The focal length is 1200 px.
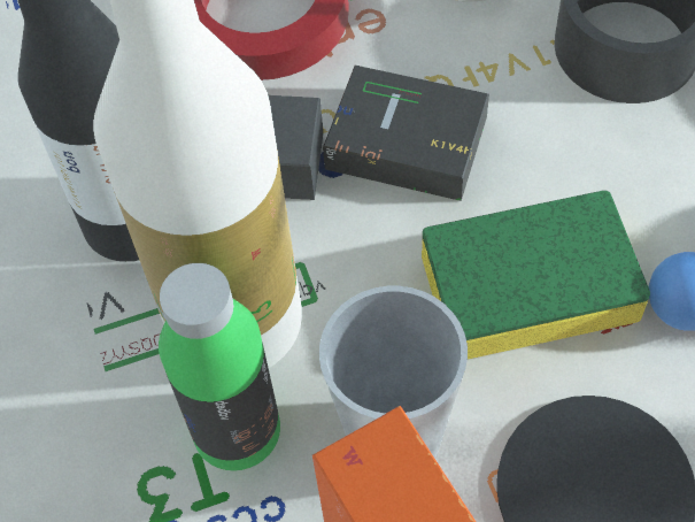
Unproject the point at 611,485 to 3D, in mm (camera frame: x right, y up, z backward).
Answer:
(135, -115, -613)

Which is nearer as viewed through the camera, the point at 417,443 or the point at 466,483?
the point at 417,443

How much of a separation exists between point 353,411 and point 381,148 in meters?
0.214

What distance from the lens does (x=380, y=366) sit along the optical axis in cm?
61.1

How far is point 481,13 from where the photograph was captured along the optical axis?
0.781 m

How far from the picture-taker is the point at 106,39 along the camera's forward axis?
567mm

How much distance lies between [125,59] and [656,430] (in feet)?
1.112

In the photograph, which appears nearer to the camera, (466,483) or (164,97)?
(164,97)

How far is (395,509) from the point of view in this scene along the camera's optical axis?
43.8 cm

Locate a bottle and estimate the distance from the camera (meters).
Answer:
[64,67], 0.560 meters

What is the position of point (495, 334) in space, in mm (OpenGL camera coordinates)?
(78, -39, -634)

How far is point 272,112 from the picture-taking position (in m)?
0.702

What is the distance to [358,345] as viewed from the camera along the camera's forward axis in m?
0.586

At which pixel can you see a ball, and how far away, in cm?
[689,291], 62.7 cm

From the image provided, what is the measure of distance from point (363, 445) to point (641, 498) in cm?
21.9

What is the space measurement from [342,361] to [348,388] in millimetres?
26

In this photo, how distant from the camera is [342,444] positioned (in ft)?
1.482

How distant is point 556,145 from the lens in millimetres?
726
